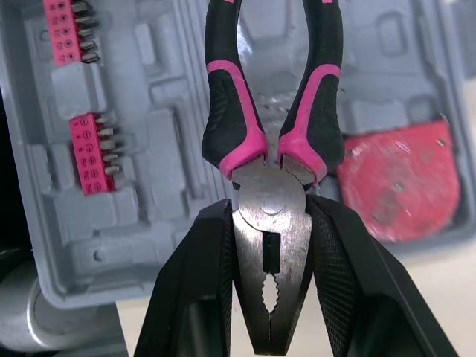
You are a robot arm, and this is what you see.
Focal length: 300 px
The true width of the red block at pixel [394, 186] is 2.2 inches.
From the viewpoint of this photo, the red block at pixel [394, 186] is 5.8 inches away.
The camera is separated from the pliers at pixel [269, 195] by 3.4 inches.
